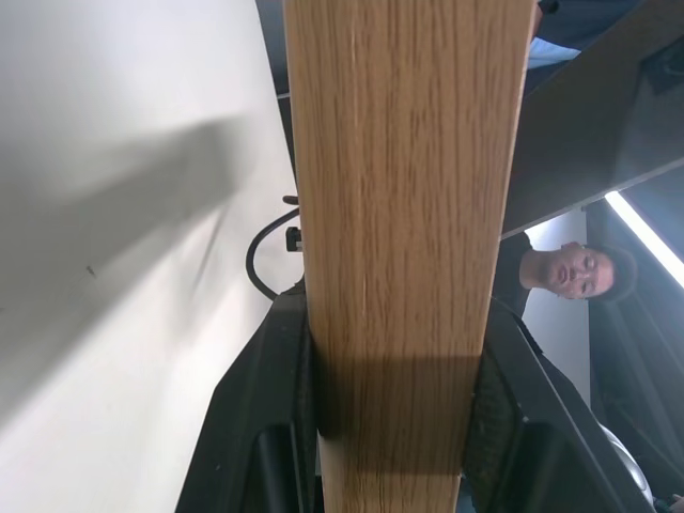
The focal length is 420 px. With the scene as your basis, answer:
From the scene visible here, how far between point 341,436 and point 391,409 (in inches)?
0.43

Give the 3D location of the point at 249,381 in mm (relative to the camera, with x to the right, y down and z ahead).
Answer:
(-14, 18, 63)

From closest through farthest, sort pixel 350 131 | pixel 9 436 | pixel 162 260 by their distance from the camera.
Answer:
pixel 350 131
pixel 9 436
pixel 162 260

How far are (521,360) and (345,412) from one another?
30 millimetres

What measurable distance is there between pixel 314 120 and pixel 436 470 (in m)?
0.066

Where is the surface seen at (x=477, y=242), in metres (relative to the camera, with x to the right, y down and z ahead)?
(0.020, -0.002, 0.061)

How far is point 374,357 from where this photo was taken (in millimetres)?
68

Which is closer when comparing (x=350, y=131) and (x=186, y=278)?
(x=350, y=131)

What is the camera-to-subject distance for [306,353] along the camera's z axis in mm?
69

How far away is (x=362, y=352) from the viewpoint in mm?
67

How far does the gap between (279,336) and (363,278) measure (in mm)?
19

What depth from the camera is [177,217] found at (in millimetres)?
234

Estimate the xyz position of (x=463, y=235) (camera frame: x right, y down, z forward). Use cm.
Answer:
(1.8, -0.3, 6.1)

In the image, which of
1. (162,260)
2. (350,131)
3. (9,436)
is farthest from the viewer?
(162,260)

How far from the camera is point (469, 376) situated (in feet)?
0.226

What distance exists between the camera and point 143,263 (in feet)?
0.642

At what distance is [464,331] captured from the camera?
6.5 centimetres

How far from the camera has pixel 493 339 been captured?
0.069 meters

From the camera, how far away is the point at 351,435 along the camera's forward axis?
0.245ft

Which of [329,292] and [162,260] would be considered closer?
[329,292]

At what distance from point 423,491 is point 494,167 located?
0.206 ft

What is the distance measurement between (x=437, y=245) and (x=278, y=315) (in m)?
0.032

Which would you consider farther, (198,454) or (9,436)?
(9,436)
